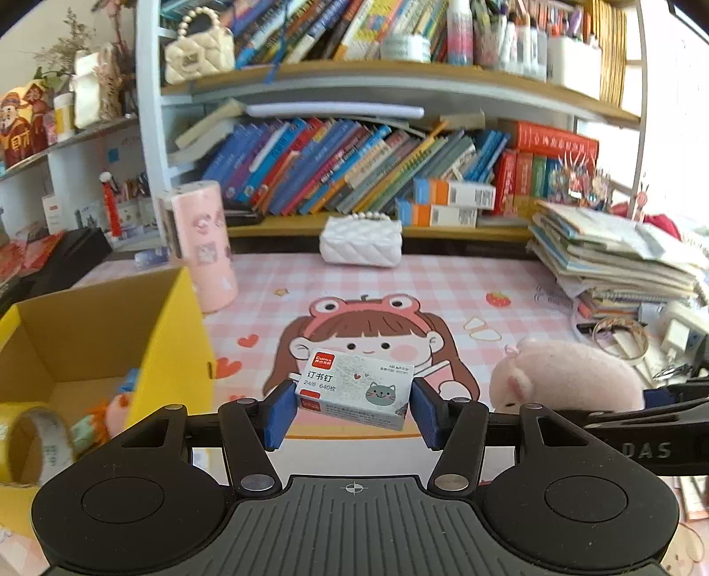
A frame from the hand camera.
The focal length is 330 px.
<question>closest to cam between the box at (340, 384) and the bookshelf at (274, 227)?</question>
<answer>the box</answer>
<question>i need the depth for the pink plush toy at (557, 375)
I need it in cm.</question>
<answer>15.9 cm</answer>
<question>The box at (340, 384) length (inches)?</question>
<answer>1.8 in</answer>
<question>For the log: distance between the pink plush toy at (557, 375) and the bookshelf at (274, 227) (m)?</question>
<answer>0.519 m</answer>
